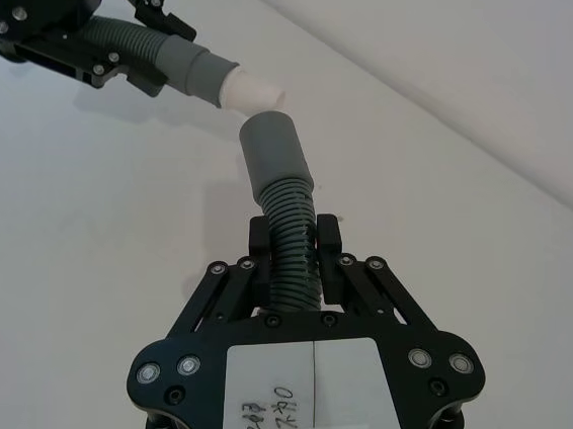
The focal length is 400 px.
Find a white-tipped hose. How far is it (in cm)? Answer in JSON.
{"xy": [246, 93], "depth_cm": 18.3}
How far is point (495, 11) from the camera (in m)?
0.28
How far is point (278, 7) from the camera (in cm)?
38.5
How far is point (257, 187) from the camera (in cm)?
17.5
